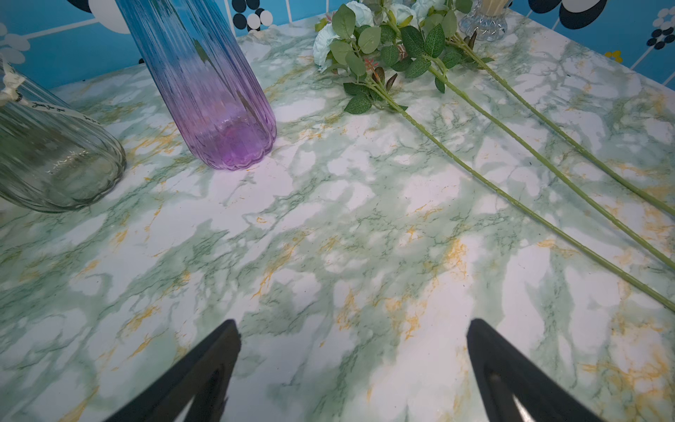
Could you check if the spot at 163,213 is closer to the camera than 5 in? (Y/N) N
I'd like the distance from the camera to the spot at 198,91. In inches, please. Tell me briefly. The depth is 9.1 in.
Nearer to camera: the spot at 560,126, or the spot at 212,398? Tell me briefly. That's the spot at 212,398.
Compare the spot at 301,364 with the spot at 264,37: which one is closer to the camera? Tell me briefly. Should be the spot at 301,364.
